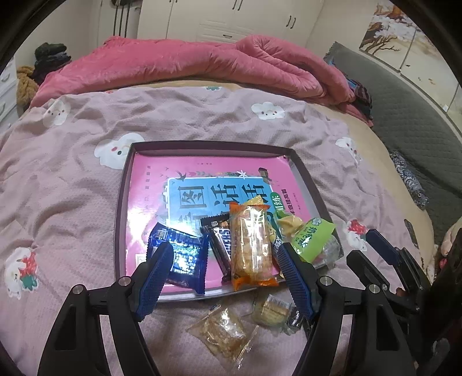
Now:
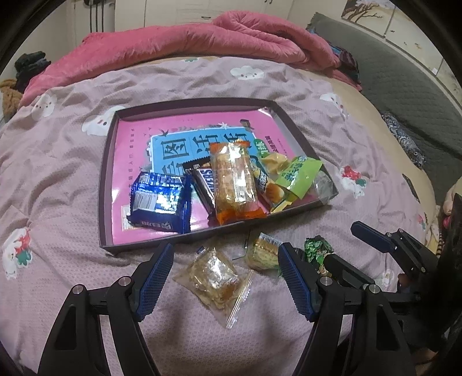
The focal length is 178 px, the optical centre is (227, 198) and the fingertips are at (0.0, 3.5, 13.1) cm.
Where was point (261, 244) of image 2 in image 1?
[269, 306]
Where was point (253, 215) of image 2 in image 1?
[266, 283]
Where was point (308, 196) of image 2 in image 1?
[317, 261]
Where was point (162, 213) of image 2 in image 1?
[180, 273]
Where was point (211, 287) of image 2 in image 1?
[222, 341]
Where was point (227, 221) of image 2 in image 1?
[241, 286]
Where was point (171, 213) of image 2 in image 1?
[188, 274]
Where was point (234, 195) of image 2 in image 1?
[251, 265]
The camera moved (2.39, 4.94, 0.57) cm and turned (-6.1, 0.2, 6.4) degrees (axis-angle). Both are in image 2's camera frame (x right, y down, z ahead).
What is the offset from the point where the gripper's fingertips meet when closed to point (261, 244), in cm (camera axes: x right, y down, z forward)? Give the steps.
Match in image 1: (269, 306)
Lens distortion: too large to triangulate
Depth by eye ≈ 18.1 cm
Right of the camera ≈ 3.6 cm
Down from the camera ≈ 4.9 cm
Offset = (right, down, depth) - fingertips = (3.6, 4.9, 18.1) - (0.0, 3.5, 13.1) = (3.6, 1.4, 5.0) cm
If I closed now, would that point be between the fingertips? no
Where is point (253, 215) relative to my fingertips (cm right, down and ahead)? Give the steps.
Match in image 1: (266, 283)
Lens distortion: too large to triangulate
Depth by eye ≈ 17.0 cm
Right of the camera = (x - centre x) * depth / focal length = (253 - 227) * 17.0 / 178 = 2.5 cm
Down from the camera = (y - centre y) * depth / focal length = (215 - 198) * 17.0 / 178 = 1.6 cm
Offset = (right, down, depth) - fingertips = (2.5, 1.6, 17.0) - (0.0, 3.5, 13.1) = (2.5, -1.9, 3.9) cm
If I closed now, would that point be between the fingertips? no
